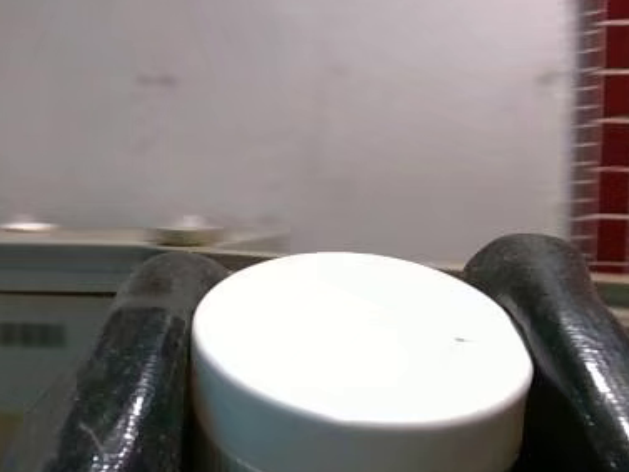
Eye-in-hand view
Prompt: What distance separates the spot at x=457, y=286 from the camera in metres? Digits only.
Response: 0.082

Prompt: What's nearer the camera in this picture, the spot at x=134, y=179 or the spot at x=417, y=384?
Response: spot at x=417, y=384

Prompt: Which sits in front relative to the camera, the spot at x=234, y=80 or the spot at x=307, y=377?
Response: spot at x=307, y=377

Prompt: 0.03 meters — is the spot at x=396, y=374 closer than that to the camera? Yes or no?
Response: no

